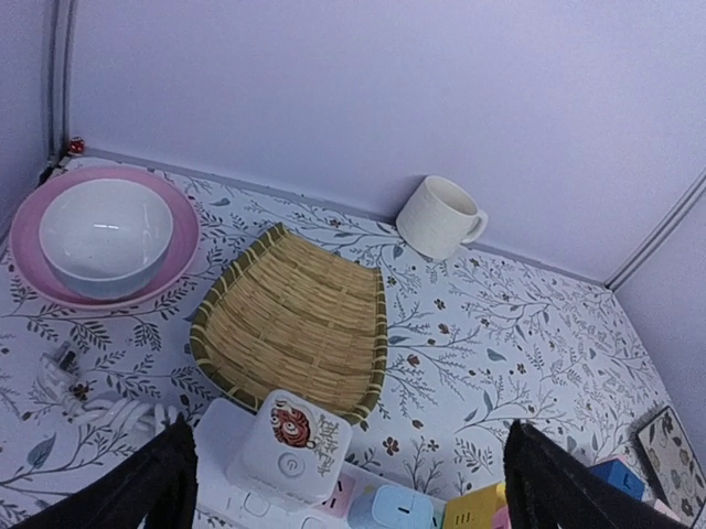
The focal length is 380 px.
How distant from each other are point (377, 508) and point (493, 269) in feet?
1.546

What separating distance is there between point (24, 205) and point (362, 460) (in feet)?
1.315

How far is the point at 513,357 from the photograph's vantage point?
45.5 cm

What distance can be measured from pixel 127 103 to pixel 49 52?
13.1 cm

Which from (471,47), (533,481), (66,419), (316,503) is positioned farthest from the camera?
(471,47)

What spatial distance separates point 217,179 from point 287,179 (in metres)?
0.099

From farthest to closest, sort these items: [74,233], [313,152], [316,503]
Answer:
1. [313,152]
2. [74,233]
3. [316,503]

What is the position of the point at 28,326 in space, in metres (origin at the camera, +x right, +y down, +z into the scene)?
(-0.271, 0.057, 0.234)

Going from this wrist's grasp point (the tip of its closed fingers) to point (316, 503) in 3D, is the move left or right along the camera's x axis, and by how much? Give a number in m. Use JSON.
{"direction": "left", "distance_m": 0.019}

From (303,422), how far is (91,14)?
0.490 metres

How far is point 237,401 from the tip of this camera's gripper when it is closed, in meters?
0.184

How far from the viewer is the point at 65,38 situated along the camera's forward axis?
308 millimetres

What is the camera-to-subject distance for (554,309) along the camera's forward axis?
1.927ft

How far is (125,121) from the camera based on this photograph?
0.418 meters

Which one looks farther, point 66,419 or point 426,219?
point 426,219

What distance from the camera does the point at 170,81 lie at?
394 millimetres

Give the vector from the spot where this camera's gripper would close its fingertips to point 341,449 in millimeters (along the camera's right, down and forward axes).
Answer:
(-5, 59, 107)

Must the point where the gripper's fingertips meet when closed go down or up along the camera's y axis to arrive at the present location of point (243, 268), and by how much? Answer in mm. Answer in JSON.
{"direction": "up", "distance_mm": 43}

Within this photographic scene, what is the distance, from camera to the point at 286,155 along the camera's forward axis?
1.633ft

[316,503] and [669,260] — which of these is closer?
[316,503]

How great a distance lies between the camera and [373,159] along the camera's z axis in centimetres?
51.6

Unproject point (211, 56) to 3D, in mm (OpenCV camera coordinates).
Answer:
(-164, -241, 382)

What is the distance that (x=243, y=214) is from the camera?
0.442m

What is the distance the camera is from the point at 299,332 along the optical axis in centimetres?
34.8

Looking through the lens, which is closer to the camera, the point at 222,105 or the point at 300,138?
the point at 222,105

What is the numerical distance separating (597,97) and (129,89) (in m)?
0.672

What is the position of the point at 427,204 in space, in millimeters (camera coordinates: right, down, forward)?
(105, -74, 495)
